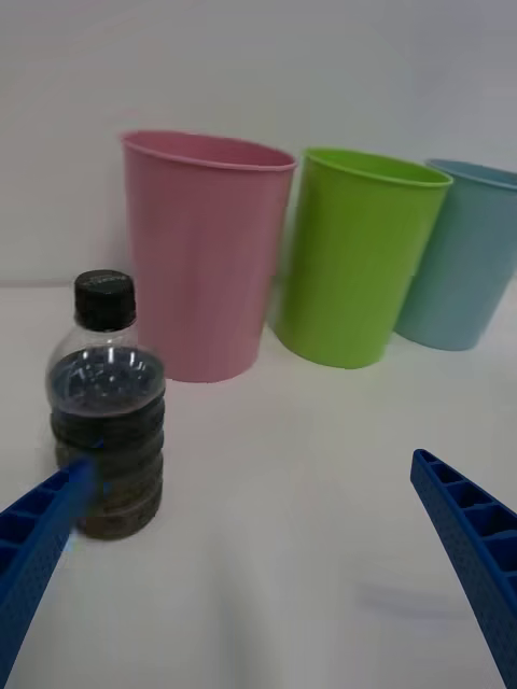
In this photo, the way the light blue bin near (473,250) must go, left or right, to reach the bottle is left.
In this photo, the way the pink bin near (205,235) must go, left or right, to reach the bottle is left.
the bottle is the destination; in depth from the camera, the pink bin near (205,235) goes closer
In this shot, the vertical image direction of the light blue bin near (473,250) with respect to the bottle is up.
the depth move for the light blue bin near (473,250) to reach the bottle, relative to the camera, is closer
